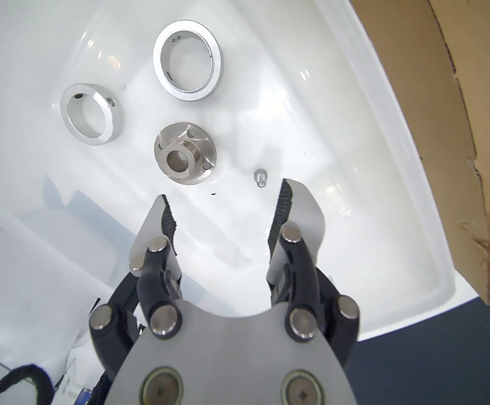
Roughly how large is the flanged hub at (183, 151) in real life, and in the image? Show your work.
Real span ≈ 5.5 cm
Opposite edges: (162, 129), (208, 176)
Span in the image = √((208 − 162)² + (176 − 129)²) = 66 px
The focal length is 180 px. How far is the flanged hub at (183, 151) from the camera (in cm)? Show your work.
Depth = focal length × real span ÷ span in the image = 180 × 5.5 ÷ 66 = 15.0 cm
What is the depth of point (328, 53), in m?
0.123
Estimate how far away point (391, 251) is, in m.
0.204
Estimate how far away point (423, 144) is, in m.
0.140
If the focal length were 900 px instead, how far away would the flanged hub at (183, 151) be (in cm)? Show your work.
Depth = focal length × real span ÷ span in the image = 900 × 5.5 ÷ 66 = 75.0 cm
